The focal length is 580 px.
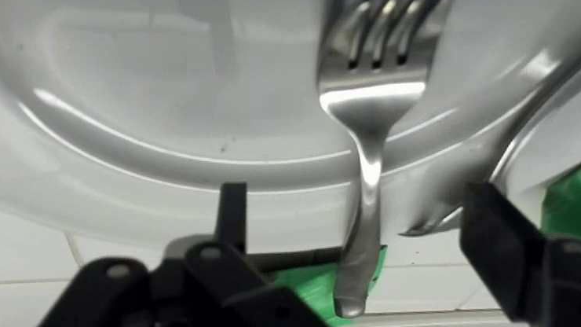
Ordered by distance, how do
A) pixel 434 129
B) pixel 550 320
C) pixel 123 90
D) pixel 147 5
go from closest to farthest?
1. pixel 550 320
2. pixel 147 5
3. pixel 123 90
4. pixel 434 129

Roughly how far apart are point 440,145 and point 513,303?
0.06 m

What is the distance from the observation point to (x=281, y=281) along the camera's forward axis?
269 millimetres

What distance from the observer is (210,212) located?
0.639 feet

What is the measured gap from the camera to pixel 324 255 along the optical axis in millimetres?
274

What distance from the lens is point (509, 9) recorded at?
143 millimetres

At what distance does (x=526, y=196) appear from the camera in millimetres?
247

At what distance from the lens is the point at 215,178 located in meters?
0.19

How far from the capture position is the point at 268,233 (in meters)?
0.22

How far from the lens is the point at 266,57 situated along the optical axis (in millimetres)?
149

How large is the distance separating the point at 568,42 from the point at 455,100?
0.03 metres

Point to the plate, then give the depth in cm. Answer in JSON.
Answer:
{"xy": [171, 67], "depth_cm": 14.7}

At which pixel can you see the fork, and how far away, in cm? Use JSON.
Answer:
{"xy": [370, 157], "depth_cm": 17.8}

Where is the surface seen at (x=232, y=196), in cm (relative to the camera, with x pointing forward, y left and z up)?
(15.0, 1.5, -0.9)

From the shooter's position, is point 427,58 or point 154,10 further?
point 427,58

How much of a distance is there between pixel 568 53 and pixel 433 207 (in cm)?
7.1

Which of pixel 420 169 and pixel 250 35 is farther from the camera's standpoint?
pixel 420 169

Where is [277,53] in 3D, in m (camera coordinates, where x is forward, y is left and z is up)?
(0.148, 0.004, 0.028)

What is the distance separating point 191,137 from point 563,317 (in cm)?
11.0
